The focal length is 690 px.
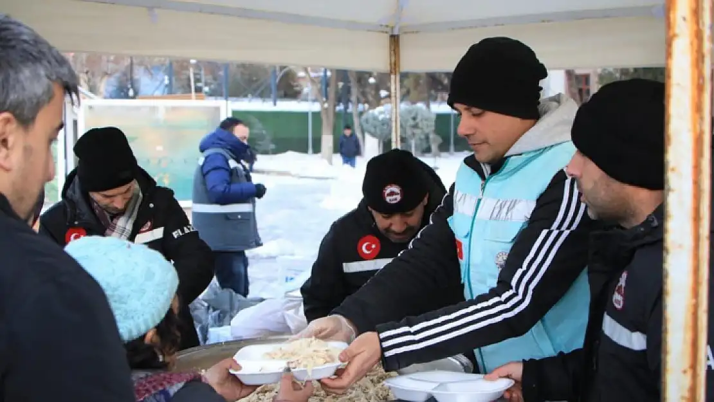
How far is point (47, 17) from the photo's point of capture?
2742mm

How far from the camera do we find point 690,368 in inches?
40.7

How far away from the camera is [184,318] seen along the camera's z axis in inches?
107

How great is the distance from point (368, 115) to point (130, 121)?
1204 centimetres

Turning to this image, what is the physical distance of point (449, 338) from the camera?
68.5 inches

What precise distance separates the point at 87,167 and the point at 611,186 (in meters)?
2.04

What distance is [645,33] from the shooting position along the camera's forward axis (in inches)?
128

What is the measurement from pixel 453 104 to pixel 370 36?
1.86m

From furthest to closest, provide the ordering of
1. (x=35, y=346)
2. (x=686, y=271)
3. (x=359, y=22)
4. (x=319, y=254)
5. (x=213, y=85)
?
(x=213, y=85) > (x=359, y=22) > (x=319, y=254) > (x=686, y=271) > (x=35, y=346)

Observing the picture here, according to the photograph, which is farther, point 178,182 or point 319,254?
point 178,182

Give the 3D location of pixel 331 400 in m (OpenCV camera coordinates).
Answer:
(-0.07, 0.58, 2.00)

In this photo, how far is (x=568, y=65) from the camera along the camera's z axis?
3453mm

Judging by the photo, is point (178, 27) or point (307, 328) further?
point (178, 27)

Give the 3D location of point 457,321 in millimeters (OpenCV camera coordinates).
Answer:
(254, 307, 1747)

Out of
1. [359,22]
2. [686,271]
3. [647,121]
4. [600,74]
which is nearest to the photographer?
[686,271]

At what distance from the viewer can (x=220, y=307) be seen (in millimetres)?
4352

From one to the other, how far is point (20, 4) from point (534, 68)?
2018 millimetres

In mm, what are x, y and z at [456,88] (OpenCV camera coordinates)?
(270, -306, 1868)

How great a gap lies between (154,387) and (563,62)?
111 inches

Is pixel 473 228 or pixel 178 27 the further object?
pixel 178 27

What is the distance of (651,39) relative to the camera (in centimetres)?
326

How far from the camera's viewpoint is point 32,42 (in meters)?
0.92

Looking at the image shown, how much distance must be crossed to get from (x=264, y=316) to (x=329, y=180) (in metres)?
14.5
